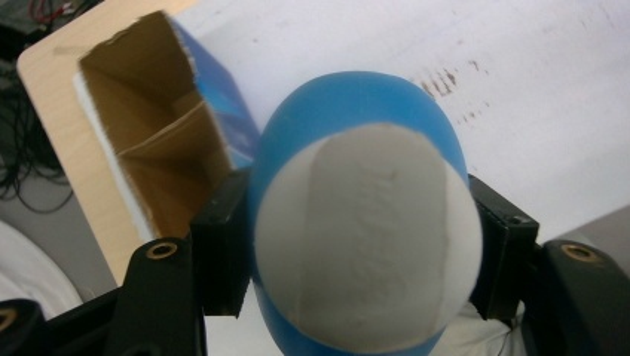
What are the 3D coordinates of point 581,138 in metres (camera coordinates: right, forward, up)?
(0.330, 0.396, 0.049)

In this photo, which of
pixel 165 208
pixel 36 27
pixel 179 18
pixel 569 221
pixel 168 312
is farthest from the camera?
pixel 36 27

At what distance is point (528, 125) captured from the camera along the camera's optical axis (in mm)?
403

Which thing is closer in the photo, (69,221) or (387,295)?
(387,295)

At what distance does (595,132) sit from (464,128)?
6.11 inches

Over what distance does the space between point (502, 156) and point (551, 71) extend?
120 millimetres

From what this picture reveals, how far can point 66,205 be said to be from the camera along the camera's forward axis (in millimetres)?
1211

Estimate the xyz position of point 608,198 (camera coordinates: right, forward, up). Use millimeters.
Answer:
(360, 393, -24)

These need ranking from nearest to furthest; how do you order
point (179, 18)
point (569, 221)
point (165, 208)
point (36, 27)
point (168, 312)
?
1. point (168, 312)
2. point (165, 208)
3. point (569, 221)
4. point (179, 18)
5. point (36, 27)

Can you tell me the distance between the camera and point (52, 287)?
119.1 centimetres

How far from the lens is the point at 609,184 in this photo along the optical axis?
0.393m

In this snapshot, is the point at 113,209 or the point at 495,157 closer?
the point at 495,157

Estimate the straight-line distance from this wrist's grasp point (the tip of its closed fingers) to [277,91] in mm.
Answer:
356

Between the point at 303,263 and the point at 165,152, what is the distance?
1.037ft

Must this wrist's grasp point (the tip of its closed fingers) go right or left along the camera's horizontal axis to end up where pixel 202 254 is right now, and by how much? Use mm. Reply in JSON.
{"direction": "left", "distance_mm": 36}

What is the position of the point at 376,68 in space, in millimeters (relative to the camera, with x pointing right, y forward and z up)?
(81, 424, 144)

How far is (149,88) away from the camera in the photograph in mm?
391

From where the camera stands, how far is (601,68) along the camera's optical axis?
1.290ft

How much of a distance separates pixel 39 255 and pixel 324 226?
62.50 inches

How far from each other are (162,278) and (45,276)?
5.051 feet

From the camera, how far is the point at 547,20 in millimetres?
400

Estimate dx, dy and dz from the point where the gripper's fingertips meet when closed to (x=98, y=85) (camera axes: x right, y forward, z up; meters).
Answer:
(-0.221, 0.198, 0.098)

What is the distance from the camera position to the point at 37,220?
1.230m

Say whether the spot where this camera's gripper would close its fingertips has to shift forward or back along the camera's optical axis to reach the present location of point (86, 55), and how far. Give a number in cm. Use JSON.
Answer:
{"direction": "forward", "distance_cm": 18.4}

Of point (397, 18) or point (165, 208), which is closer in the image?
point (165, 208)

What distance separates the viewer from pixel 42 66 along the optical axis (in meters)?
0.500

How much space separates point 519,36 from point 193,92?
0.434 m
